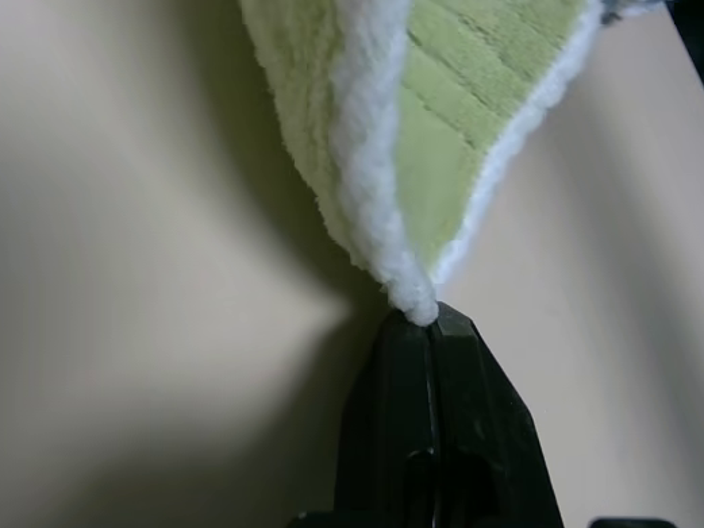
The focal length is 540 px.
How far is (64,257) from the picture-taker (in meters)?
0.090

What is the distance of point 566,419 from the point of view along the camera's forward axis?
0.181 m

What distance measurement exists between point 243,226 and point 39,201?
1.56 inches

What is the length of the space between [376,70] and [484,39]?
0.259 feet

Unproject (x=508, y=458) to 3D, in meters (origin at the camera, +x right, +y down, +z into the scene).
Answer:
(0.022, 0.028, 0.075)

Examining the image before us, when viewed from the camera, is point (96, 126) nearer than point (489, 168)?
Yes

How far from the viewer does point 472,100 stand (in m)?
0.141

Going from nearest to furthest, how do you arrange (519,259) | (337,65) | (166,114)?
(337,65) < (166,114) < (519,259)

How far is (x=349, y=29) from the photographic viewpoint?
7.6 centimetres

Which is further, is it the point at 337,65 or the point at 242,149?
the point at 242,149

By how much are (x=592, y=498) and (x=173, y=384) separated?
0.488ft

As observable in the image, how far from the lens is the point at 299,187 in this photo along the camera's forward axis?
0.428ft

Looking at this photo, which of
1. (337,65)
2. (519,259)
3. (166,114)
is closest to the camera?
(337,65)

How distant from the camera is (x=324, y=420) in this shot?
0.116 metres

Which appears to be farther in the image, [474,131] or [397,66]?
[474,131]

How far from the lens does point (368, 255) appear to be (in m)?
0.093

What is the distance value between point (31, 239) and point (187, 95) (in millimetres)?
46

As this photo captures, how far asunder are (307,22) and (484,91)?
0.072m

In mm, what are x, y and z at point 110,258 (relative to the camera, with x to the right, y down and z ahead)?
(-43, -1, 96)

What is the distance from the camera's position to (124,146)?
102mm

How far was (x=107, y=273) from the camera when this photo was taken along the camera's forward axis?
95 millimetres

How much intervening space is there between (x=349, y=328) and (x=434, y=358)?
36 millimetres

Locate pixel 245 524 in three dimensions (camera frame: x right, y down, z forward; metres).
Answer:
(-0.020, 0.048, 0.098)
